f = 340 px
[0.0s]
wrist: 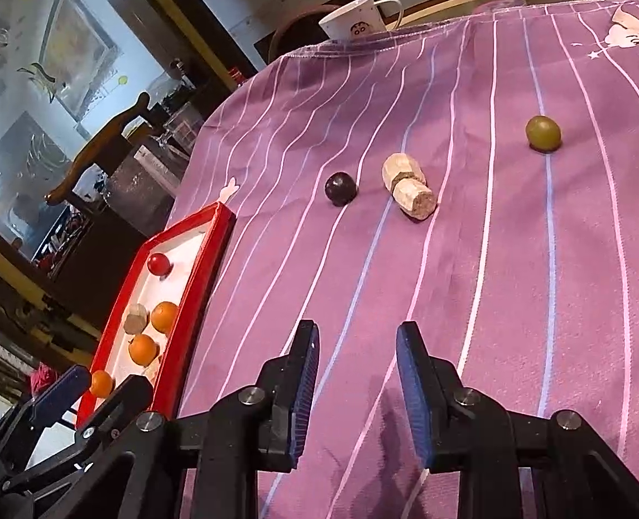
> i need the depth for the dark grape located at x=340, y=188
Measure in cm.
29.0
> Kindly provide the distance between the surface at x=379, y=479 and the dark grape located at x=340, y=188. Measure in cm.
22.6
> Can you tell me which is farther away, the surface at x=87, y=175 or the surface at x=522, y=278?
surface at x=87, y=175
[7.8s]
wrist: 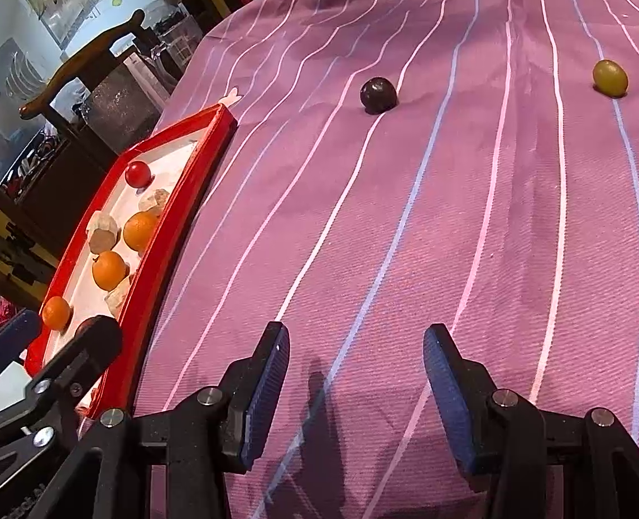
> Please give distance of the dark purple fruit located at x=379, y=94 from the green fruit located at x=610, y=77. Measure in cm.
17.1
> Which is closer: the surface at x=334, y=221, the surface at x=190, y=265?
surface at x=334, y=221
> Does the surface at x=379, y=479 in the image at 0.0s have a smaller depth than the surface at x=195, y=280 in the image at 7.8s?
Yes.
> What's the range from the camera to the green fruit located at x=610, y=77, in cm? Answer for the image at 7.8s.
14.1
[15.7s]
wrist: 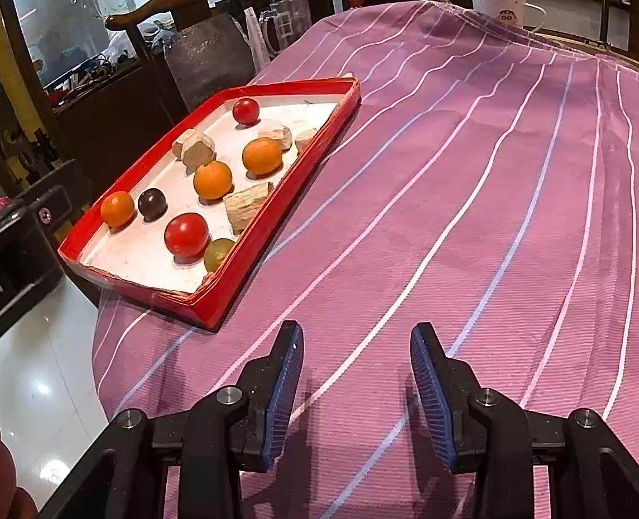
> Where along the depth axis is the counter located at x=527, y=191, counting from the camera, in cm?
21.1
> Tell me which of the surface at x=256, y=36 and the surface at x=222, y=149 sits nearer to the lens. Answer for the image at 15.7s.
surface at x=222, y=149
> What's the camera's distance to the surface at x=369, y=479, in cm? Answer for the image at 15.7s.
12.2
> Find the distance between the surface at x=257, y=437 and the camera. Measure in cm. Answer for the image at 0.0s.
7.2
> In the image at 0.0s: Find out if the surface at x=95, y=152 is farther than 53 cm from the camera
Yes.
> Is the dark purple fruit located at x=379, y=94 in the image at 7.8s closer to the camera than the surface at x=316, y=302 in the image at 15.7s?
No.
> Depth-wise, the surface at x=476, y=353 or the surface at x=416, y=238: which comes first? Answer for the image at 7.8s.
surface at x=476, y=353
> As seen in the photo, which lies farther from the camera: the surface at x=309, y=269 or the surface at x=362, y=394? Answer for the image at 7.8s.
surface at x=309, y=269
